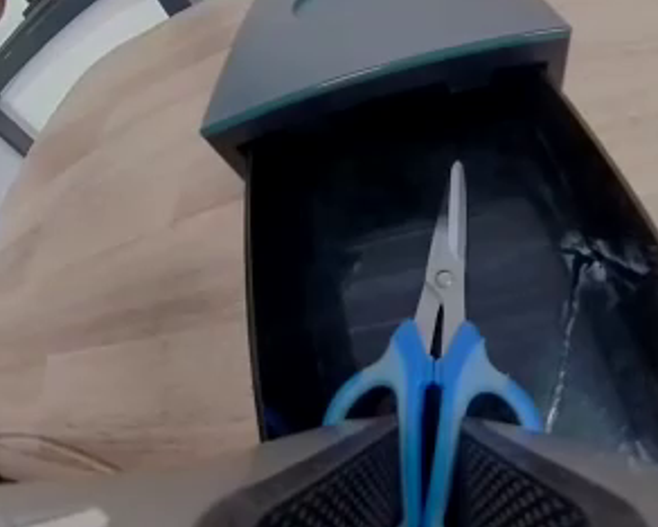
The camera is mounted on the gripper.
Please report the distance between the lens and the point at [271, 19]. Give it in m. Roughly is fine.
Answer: Approx. 0.17 m.
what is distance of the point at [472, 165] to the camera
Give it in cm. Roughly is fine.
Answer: Approx. 15 cm.
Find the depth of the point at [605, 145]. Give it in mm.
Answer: Approx. 132 mm.
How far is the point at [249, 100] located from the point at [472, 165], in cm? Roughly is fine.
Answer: Approx. 11 cm.
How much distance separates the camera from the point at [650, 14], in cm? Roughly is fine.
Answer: Approx. 16 cm.
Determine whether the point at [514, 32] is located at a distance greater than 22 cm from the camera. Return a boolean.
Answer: False
